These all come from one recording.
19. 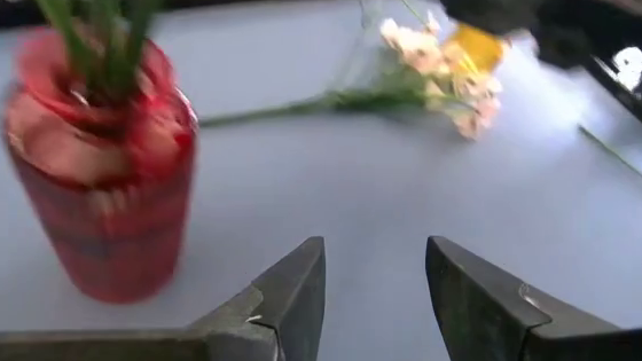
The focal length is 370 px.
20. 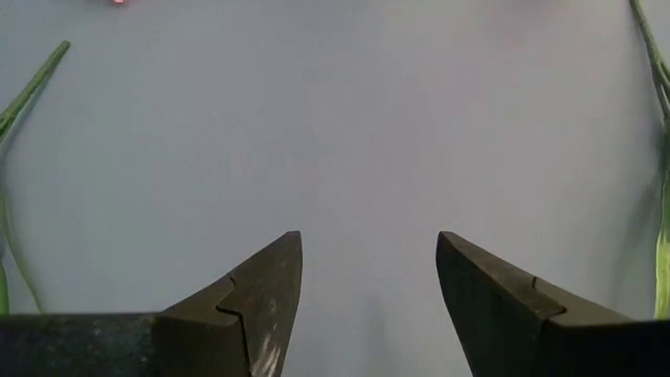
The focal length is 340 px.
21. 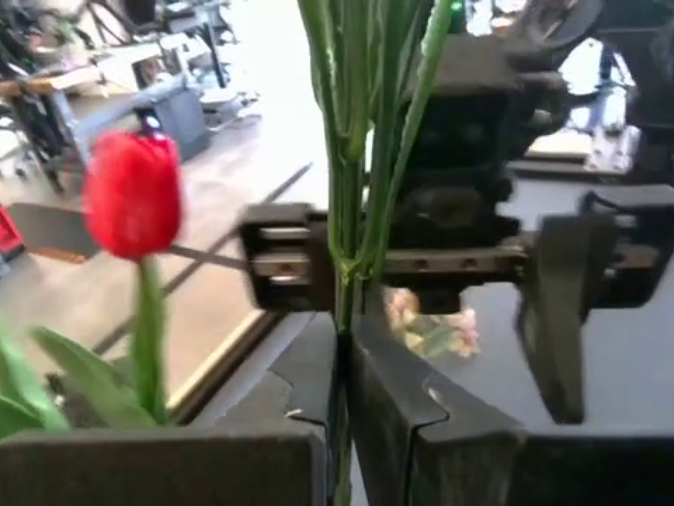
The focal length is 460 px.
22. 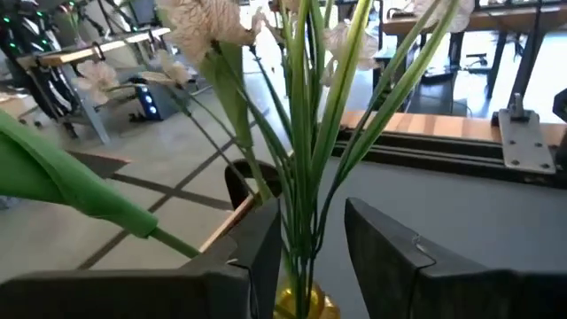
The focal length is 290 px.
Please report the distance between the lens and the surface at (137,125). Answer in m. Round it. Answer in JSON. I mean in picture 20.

{"answer_m": 0.23}

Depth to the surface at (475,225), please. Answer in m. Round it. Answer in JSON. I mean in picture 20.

{"answer_m": 0.19}

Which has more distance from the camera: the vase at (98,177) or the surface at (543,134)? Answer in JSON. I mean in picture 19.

{"answer": "surface at (543,134)"}

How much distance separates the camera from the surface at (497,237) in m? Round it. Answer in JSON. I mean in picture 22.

{"answer_m": 0.30}

